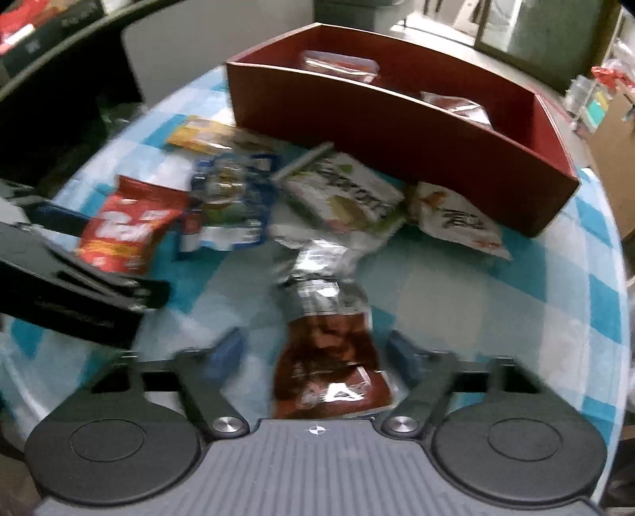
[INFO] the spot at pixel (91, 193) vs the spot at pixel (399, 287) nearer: spot at pixel (399, 287)
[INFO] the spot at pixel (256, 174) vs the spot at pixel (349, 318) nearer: spot at pixel (349, 318)
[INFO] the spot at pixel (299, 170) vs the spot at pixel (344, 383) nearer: spot at pixel (344, 383)
